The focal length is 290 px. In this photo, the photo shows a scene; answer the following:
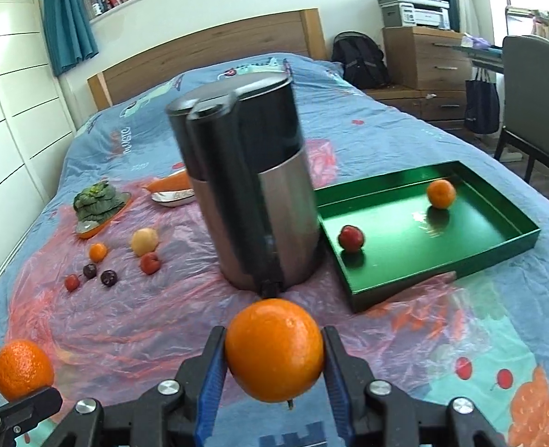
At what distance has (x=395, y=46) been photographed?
150.8 centimetres

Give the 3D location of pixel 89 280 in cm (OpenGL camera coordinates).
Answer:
(-33.6, -9.3, -43.2)

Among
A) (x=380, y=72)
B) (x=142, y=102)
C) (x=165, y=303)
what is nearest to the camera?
(x=165, y=303)

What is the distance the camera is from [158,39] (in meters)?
1.468

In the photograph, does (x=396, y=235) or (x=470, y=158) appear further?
(x=470, y=158)

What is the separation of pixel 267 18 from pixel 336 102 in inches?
37.98

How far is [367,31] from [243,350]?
6.993 ft

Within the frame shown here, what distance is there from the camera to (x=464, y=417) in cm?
5.2

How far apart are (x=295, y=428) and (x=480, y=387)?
176mm

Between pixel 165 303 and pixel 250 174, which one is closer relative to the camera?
pixel 250 174

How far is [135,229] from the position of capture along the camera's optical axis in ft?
1.705

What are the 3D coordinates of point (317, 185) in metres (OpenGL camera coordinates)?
(0.070, 0.064, -0.468)

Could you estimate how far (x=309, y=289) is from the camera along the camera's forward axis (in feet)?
1.044

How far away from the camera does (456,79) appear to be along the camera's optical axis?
4.649ft

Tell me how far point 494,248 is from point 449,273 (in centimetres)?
7.2

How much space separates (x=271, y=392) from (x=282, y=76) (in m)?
0.257

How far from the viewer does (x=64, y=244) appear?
56.4 cm

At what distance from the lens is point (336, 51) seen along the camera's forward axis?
5.166 feet

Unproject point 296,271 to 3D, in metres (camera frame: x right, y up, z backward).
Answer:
(0.026, -0.056, -0.331)

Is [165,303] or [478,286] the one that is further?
[165,303]

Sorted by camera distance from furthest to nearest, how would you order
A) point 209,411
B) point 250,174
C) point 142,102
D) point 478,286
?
point 142,102, point 478,286, point 250,174, point 209,411

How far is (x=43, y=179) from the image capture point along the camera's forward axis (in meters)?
1.239

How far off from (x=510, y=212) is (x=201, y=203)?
43.8 cm
